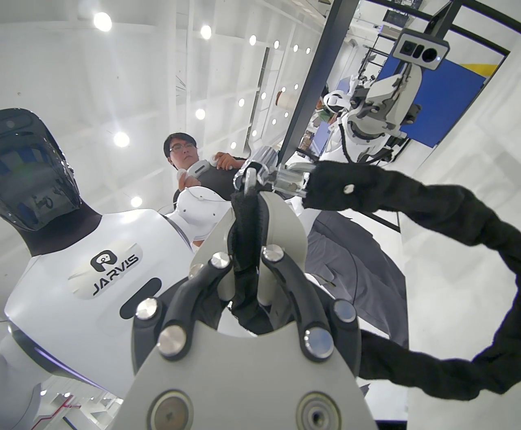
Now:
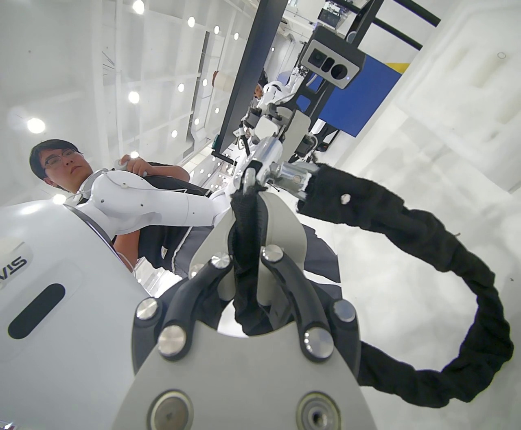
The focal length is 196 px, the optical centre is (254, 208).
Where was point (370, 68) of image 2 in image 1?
[446, 70]
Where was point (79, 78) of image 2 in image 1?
[157, 99]
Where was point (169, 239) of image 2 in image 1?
hidden
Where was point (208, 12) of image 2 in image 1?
[268, 28]
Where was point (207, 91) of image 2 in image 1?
[266, 103]
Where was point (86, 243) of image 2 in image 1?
[176, 246]
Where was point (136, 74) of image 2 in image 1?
[203, 93]
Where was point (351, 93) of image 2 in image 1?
[421, 98]
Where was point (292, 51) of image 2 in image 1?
[354, 56]
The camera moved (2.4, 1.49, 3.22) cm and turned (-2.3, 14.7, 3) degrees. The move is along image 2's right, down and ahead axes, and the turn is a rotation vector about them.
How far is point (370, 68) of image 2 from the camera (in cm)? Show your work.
In image 1: (446, 70)
Lens distortion: too large to triangulate
Depth by eye ≈ 152.4 cm
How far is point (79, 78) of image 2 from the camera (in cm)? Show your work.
In image 1: (157, 99)
Lens distortion: too large to triangulate
Depth by eye ≈ 289.4 cm
